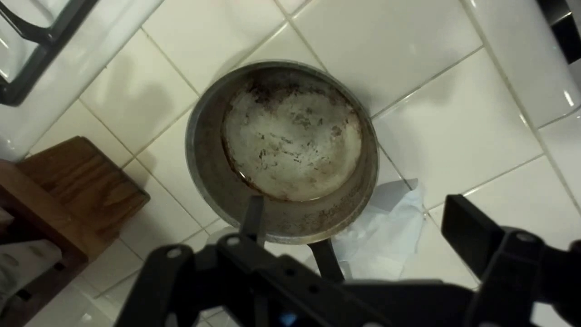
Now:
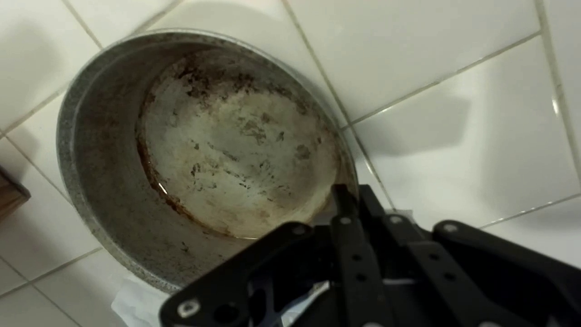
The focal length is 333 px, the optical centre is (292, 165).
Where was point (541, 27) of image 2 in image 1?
[483, 43]
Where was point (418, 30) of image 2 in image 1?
[400, 55]
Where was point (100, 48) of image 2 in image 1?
[197, 90]
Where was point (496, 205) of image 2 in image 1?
[481, 169]
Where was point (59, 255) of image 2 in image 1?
[168, 239]
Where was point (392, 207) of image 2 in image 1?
[402, 177]
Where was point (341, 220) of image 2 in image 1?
on the gripper
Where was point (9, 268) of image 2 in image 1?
[133, 254]
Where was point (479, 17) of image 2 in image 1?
[439, 42]
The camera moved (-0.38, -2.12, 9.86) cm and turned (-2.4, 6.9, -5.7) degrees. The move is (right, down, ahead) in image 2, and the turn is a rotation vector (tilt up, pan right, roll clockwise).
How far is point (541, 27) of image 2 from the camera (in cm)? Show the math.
Match in image 1: (483, 43)
Lens distortion: small
With the camera's turn undone = (483, 43) rotated by (2.4, -6.9, 5.7) degrees = (446, 52)
Shift in x = 446 - 541 = -95 px
Pixels from centre = 446 - 292 = 154 px
Depth = (focal length * move right - pixels from centre * move ahead) / shift = (333 * (-0.38) - 154 * 9.86) / (-95) = (-126.54 - 1518.44) / (-95) = -1644.98 / (-95) = 17.3 cm
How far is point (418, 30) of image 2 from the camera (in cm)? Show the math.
Match in image 1: (400, 55)
Lens distortion: small
With the camera's turn undone = (400, 55) rotated by (2.4, -6.9, 5.7) degrees = (369, 52)
Shift in x = 369 - 418 = -49 px
Pixels from centre = 369 - 292 = 77 px
Depth = (focal length * move right - pixels from centre * move ahead) / shift = (333 * (-0.38) - 77 * 9.86) / (-49) = (-126.54 - 759.22) / (-49) = -885.76 / (-49) = 18.1 cm
